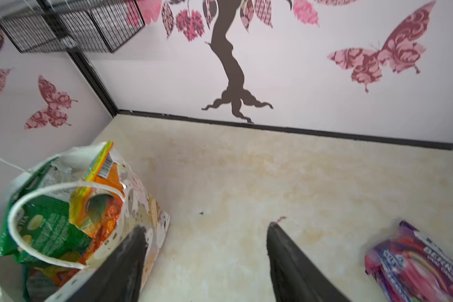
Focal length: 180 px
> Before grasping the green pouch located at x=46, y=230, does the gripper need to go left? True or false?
true
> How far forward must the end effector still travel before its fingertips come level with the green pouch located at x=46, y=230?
0.115 metres
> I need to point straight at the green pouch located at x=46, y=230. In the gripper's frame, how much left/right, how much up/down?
0.232 metres to the left; 0.153 metres down
